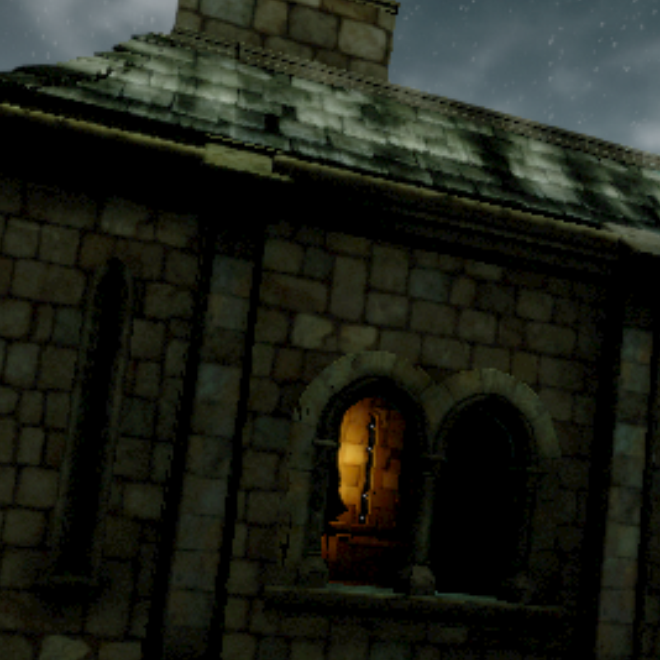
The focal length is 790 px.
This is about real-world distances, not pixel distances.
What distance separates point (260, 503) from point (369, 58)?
5175 mm

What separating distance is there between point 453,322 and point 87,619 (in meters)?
3.86

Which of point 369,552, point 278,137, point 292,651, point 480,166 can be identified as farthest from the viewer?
point 369,552

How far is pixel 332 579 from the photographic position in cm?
1769

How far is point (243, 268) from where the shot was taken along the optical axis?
6.69 meters

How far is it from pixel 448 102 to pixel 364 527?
11.7 meters

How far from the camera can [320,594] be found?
6068 millimetres

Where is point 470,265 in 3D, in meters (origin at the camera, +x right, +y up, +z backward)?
(1.27, 0.55, -7.12)

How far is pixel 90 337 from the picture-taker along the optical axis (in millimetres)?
6422

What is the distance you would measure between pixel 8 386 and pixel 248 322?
1.88m

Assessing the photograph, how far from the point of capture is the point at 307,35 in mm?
8906

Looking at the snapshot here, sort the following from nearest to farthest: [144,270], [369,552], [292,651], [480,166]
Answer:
[292,651] → [144,270] → [480,166] → [369,552]

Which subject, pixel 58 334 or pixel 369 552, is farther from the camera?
pixel 369 552

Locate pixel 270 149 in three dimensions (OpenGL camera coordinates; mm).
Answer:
(-499, 1544, -7330)

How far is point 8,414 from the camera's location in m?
6.16

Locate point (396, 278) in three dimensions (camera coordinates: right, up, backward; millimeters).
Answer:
(591, 420, -6937)

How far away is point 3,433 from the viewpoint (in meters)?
6.13

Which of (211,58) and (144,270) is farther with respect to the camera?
(211,58)

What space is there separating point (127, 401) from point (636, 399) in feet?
14.7

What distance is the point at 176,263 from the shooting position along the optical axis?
263 inches

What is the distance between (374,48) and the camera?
29.7 ft

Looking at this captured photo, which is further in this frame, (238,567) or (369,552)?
(369,552)

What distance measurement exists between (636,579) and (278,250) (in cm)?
429
